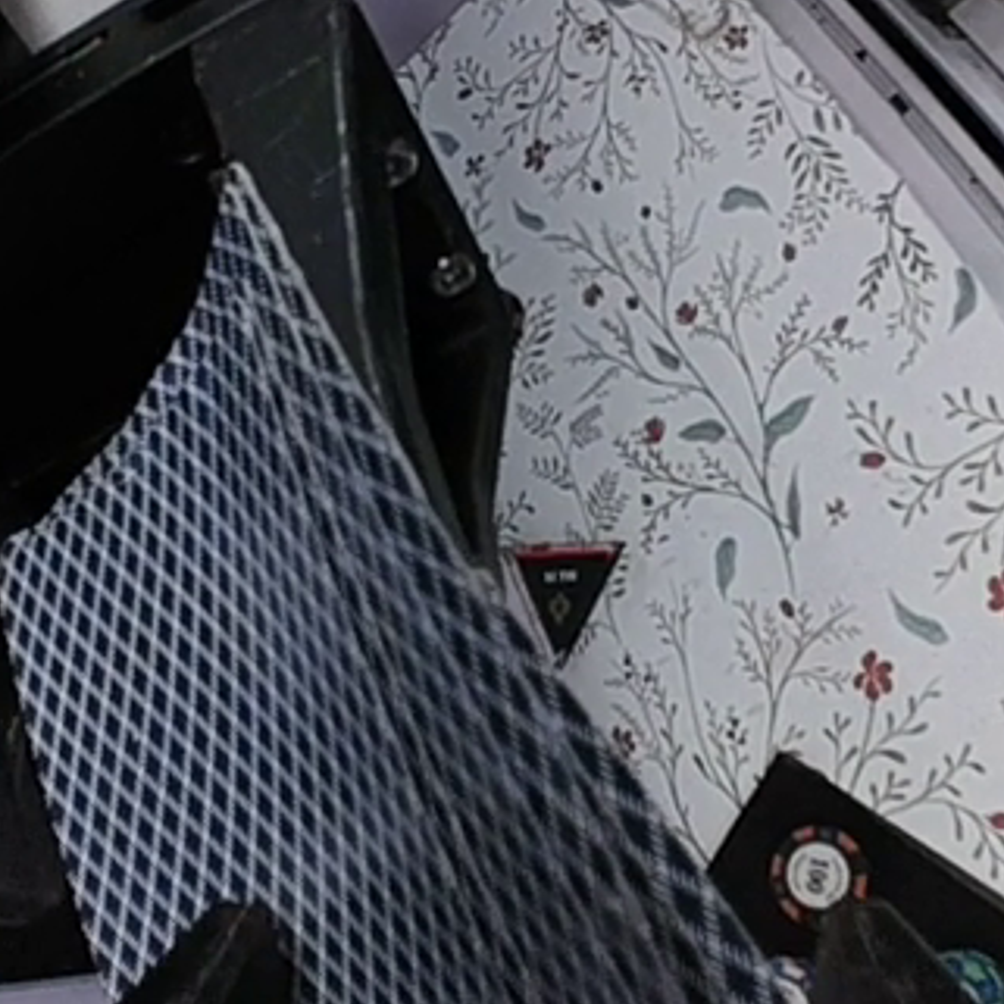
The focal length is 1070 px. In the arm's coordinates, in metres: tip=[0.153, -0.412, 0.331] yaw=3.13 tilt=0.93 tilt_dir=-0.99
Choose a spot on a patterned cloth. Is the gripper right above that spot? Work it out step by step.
Patterned cloth: at (286, 708)
Going straight down, the gripper lands at: (548, 955)
Offset right in the image ≈ -0.007 m
Offset up in the image ≈ 0.024 m
Image right, in the arm's axes = (cos(yaw), sin(yaw)) = (cos(3.13), sin(3.13)) = (-1.000, 0.012)
Image up, in the arm's axes = (-sin(yaw), cos(yaw)) = (-0.012, -1.000)
Move = offset right · image right + offset up · image up = -0.007 · (-1.000, 0.012) + 0.024 · (-0.012, -1.000) = (0.007, -0.024) m
Goal = tip + move = (0.153, -0.412) + (0.007, -0.024) = (0.160, -0.436) m
Distance to move = √(0.007² + (-0.024)²) = 0.025 m
Lined up (within 0.02 m)? 0.025 ≥ 0.02, so no
